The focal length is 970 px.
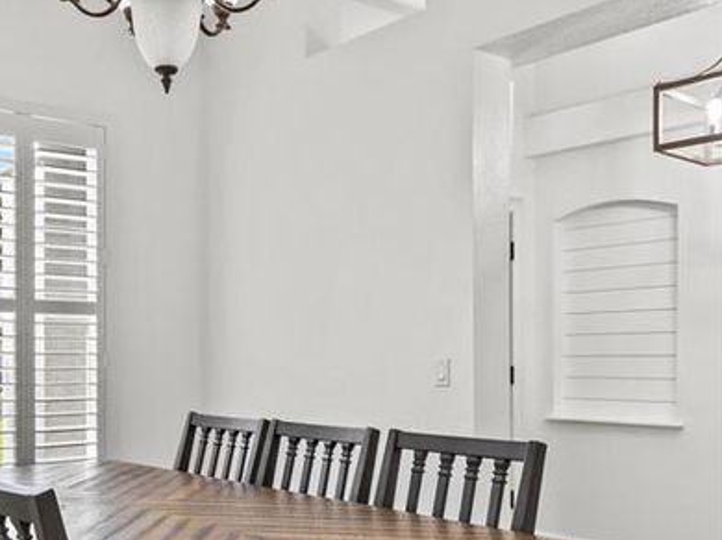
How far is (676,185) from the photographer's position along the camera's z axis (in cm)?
524

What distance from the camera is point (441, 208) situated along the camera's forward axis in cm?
409

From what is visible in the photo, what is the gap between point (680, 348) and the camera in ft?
16.9

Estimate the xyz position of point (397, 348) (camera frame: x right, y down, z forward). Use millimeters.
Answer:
(137, 344, 4229)

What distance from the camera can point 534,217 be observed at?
5.74m

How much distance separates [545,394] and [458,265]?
188 centimetres

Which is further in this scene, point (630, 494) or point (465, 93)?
point (630, 494)

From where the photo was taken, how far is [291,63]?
15.6 feet

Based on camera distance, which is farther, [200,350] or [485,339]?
[200,350]

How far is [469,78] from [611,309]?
200 centimetres

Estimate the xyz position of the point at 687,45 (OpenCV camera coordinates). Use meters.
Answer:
(1.56, -1.08, 5.30)

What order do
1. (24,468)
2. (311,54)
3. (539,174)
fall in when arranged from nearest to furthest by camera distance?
1. (24,468)
2. (311,54)
3. (539,174)

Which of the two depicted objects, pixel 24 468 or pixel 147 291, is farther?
pixel 147 291

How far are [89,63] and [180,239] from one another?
0.99 m

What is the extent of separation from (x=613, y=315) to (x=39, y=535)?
4397mm

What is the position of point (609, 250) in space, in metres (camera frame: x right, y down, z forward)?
(1.28, -0.08, 5.50)

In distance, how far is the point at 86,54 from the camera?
4.69 metres

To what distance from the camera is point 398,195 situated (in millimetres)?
4259

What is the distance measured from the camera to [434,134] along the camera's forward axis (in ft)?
13.5

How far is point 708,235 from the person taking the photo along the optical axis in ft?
16.9

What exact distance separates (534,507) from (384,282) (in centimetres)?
195

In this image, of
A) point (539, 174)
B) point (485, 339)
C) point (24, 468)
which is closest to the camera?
point (24, 468)

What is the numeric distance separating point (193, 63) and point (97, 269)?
4.15 feet
